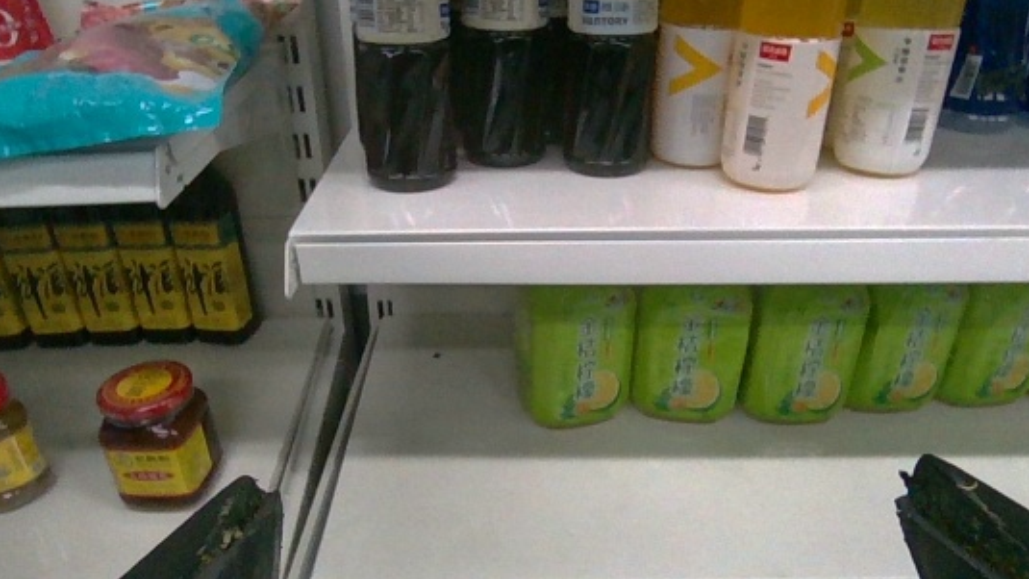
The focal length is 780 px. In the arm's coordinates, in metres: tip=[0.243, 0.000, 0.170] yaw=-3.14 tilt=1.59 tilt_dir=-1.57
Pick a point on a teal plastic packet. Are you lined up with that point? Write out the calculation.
Teal plastic packet: at (143, 74)
Spot straight below the gripper: below the image
Offset right in the image ~ -0.222 m
Offset up in the image ~ 0.380 m
Image right, in the arm's axes = (cos(yaw), sin(yaw)) = (cos(-3.14), sin(-3.14)) = (-1.000, -0.002)
Image up, in the arm's axes = (-sin(yaw), cos(yaw)) = (0.002, -1.000)
Move = offset right * image right + offset up * image up = -0.222 * (-1.000, -0.002) + 0.380 * (0.002, -1.000) = (0.223, -0.380) m
Target = tip + move = (0.243, 0.000) + (0.223, -0.380) = (0.466, -0.380) m
Distance to move = sqrt(0.223**2 + (-0.380)**2) = 0.441 m
Lined up (within 0.02 m)? 0.441 >= 0.02, so no
